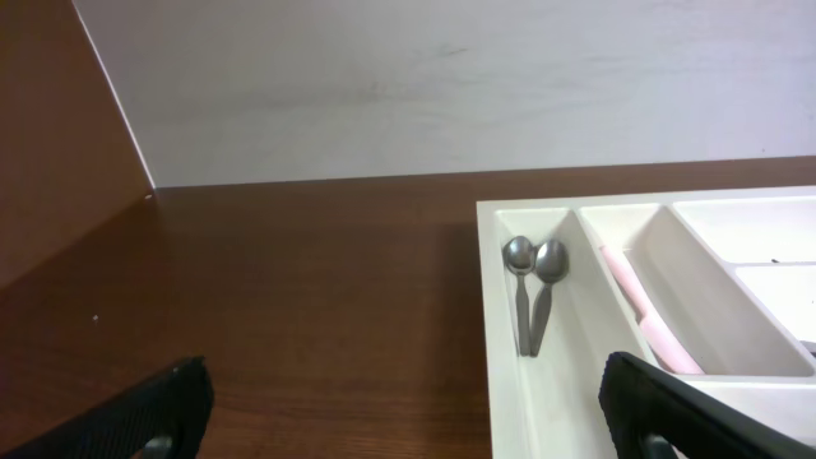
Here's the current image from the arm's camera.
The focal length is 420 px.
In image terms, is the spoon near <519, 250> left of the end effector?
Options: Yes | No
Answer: No
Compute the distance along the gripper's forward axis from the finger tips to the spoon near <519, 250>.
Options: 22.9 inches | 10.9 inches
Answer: 10.9 inches
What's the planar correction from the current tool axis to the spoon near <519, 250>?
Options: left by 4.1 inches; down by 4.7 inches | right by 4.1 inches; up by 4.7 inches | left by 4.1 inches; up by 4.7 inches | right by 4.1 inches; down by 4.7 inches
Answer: right by 4.1 inches; down by 4.7 inches
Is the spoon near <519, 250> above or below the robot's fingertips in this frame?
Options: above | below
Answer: above
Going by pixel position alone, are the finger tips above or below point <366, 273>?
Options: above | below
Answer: below
